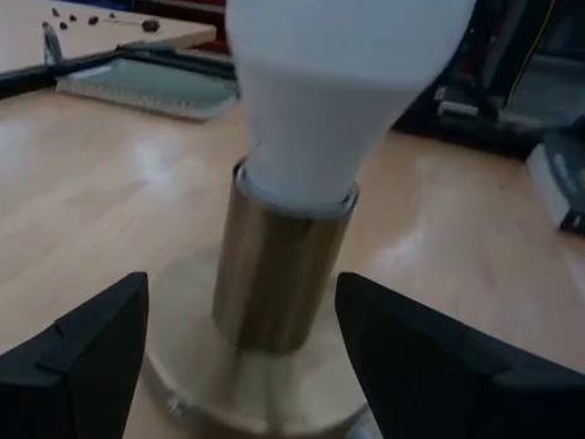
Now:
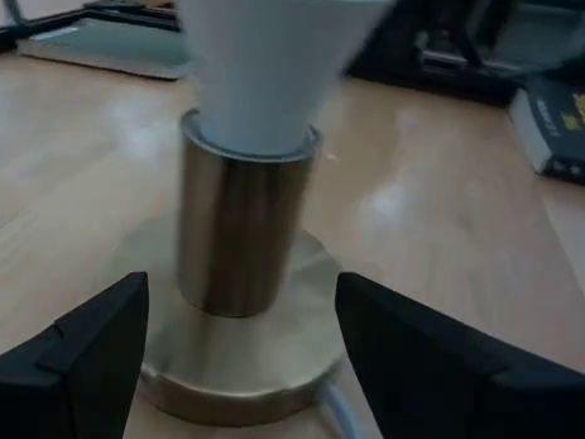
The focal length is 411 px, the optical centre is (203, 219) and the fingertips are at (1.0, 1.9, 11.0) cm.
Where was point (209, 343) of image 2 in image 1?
[240, 376]
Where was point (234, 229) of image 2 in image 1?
[274, 271]
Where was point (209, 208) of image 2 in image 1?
[251, 254]
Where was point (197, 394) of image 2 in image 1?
[227, 423]
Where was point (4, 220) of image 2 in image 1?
[40, 254]
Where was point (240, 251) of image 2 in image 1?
[278, 291]
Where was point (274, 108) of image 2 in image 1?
[321, 163]
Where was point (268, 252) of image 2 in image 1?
[303, 293]
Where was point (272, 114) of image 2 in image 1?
[318, 168]
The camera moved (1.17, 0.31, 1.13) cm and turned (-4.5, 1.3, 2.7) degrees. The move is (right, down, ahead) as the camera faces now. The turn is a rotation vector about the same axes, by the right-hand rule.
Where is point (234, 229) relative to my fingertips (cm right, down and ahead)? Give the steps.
Match in image 1: (274, 271)
Lens distortion: small
Corrected for the turn = (274, 271) rotated by (4.5, -1.3, -2.7) degrees = (266, 235)
Shift in x = 266 - 234 = 32 px
Pixels from centre = 266 - 203 = 63 px
Depth = (focal length · move right - pixels from centre · move ahead) / shift = (411 · 1.17 - 63 · 1.13) / 32 = (480.87 - 71.19) / 32 = 409.68 / 32 = 12.8 cm
Right of the camera = (x - centre x) · depth / focal length = (234 - 203) · 12.8 / 411 = 1.0 cm
Down from the camera = (y - centre y) · depth / focal length = (229 - 219) · 12.8 / 411 = 0.3 cm
Offset = (right, down, depth) - fingertips = (1.0, 0.3, 12.8) - (1.0, 1.9, 11.0) = (0.0, -1.6, 1.8) cm
Would the fingertips close on that exact spot? no
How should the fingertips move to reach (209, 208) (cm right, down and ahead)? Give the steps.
Match in image 1: (251, 254)
Lens distortion: small
Corrected for the turn = (251, 254) rotated by (4.5, -1.3, -2.7) degrees = (242, 220)
Shift in x = 242 - 209 = 33 px
Pixels from centre = 242 - 203 = 39 px
Depth = (focal length · move right - pixels from centre · move ahead) / shift = (411 · 1.17 - 39 · 1.13) / 33 = (480.87 - 44.07) / 33 = 436.8 / 33 = 13.2 cm
Right of the camera = (x - centre x) · depth / focal length = (209 - 203) · 13.2 / 411 = 0.2 cm
Down from the camera = (y - centre y) · depth / focal length = (208 - 219) · 13.2 / 411 = -0.4 cm
Offset = (right, down, depth) - fingertips = (0.2, -0.4, 13.2) - (1.0, 1.9, 11.0) = (-0.8, -2.3, 2.2) cm
Would the fingertips close on that exact spot? no
